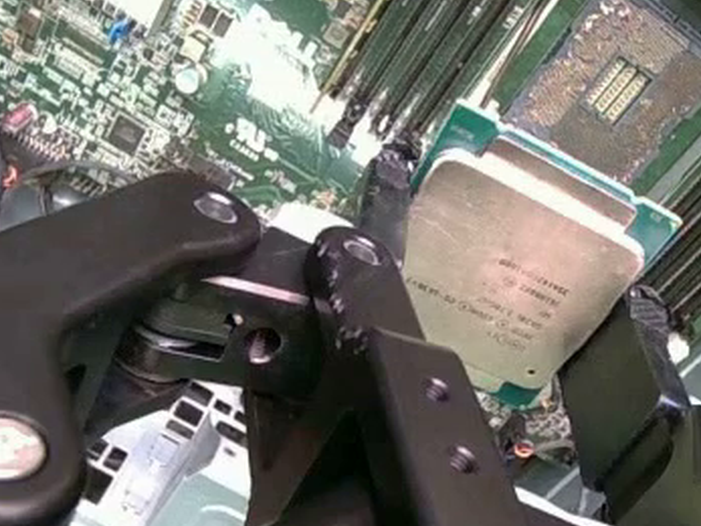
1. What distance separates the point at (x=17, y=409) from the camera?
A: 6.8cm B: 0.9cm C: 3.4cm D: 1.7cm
A
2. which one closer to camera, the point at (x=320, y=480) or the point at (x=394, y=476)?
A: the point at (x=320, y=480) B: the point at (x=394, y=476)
B
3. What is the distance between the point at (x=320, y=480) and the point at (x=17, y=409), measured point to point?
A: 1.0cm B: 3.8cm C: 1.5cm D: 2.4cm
B
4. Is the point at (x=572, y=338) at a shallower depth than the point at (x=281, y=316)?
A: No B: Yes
A
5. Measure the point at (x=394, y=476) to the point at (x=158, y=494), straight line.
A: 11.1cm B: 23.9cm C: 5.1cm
B
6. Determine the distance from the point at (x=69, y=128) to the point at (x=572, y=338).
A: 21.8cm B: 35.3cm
A
